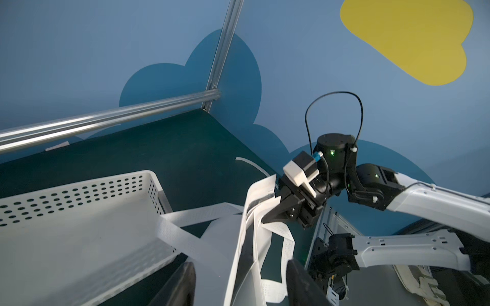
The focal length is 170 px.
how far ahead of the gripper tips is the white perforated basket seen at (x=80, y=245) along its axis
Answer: 17 cm
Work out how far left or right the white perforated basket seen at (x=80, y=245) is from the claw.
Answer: left by 32 cm
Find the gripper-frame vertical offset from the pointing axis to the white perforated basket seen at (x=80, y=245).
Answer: down by 20 cm
